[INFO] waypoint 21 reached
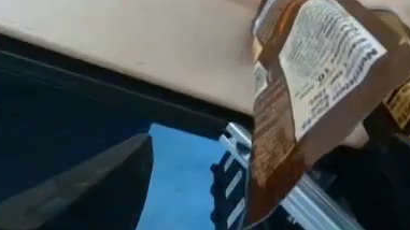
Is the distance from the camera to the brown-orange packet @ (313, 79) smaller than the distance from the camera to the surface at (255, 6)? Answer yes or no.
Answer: yes
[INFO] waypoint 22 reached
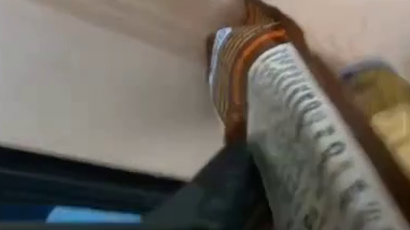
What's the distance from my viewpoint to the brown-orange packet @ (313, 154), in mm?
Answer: approx. 64 millimeters
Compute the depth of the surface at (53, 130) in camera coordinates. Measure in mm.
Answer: approx. 151 millimeters
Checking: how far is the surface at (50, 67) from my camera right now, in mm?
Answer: approx. 132 millimeters
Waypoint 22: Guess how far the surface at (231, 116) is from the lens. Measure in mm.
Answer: approx. 107 millimeters
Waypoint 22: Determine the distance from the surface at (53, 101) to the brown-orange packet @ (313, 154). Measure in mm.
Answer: approx. 111 millimeters
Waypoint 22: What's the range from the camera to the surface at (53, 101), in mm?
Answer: approx. 142 millimeters
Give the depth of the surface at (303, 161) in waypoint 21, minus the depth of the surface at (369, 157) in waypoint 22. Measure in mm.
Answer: 33 millimeters
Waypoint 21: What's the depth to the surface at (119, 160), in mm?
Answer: approx. 86 millimeters
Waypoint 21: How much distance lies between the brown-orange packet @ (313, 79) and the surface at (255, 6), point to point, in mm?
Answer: approx. 94 millimeters
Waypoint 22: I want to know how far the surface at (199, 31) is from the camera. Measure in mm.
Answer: approx. 131 millimeters
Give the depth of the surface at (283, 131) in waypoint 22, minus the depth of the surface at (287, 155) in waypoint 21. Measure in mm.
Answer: -25 millimeters
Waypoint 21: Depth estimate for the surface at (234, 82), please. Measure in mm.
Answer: approx. 222 millimeters
